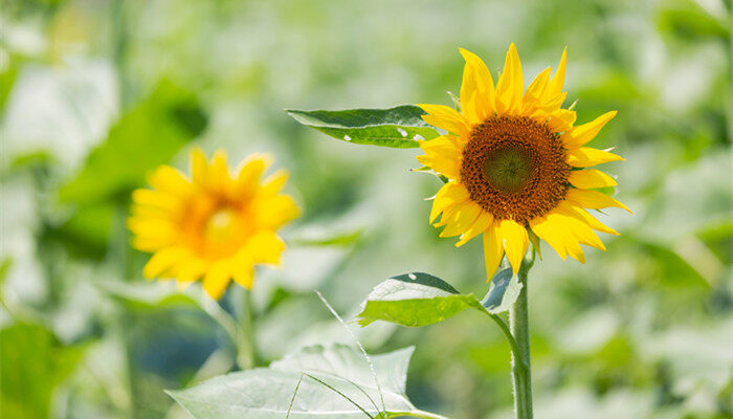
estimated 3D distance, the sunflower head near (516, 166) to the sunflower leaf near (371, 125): 4 inches.
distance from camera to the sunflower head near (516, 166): 32 inches.
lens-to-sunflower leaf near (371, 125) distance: 31 inches.
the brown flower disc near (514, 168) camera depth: 32 inches.
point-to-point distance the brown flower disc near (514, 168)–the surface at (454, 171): 2 inches.
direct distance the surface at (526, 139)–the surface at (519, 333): 5 inches.
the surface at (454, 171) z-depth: 31 inches.
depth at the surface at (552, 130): 32 inches.
